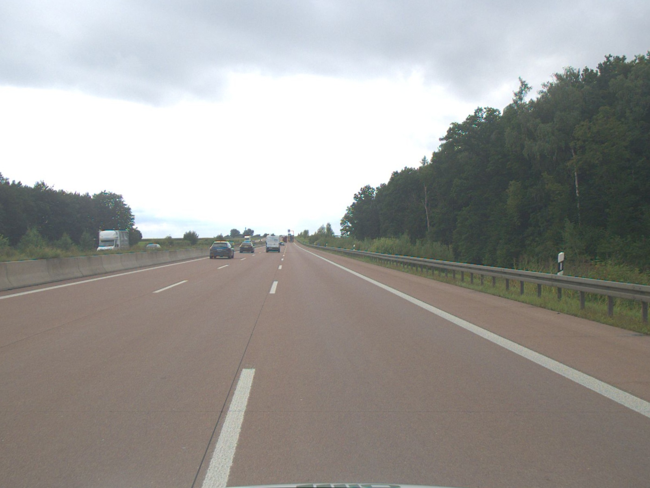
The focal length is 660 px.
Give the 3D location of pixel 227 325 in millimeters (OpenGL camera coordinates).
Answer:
(-1794, -1432, -12056)

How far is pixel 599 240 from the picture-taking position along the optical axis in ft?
248

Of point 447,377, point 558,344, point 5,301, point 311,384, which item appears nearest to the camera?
point 311,384

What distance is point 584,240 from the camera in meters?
77.4

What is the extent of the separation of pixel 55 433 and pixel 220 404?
1.51 m

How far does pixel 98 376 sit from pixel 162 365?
93 cm

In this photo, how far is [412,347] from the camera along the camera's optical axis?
31.5ft

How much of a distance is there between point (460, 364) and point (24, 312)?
9.83 metres

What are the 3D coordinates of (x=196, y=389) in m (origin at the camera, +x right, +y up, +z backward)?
(-1.35, -1.45, -6.86)

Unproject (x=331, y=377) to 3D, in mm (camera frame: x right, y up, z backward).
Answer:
(75, -1447, -7469)

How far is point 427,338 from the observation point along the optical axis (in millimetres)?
10637

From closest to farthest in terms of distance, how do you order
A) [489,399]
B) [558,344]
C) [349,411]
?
[349,411] → [489,399] → [558,344]

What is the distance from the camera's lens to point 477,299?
18.0 meters

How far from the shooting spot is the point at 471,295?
19611mm

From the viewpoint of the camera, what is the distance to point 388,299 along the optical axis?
18106mm

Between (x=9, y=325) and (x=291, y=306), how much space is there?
6.30 meters

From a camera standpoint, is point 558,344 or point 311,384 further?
point 558,344

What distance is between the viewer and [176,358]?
8629 millimetres

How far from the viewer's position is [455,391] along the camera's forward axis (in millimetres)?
6889

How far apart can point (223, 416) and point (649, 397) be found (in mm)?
4304

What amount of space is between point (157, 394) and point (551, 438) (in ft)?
12.3

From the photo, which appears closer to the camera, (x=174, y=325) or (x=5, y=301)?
(x=174, y=325)
